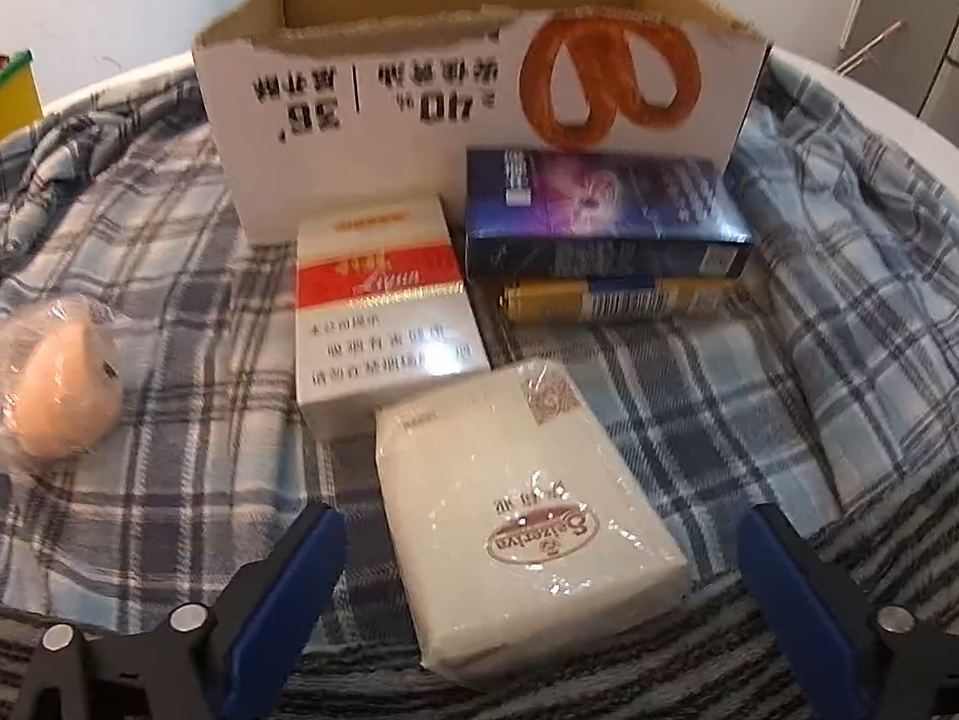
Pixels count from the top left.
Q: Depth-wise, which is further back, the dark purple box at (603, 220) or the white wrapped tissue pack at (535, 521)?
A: the dark purple box
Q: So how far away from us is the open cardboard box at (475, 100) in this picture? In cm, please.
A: roughly 16.7 cm
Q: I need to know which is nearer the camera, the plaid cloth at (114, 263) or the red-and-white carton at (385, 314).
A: the red-and-white carton
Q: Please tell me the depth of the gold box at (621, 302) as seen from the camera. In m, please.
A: roughly 0.179 m
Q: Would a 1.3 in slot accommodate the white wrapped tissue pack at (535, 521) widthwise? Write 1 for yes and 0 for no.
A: 0
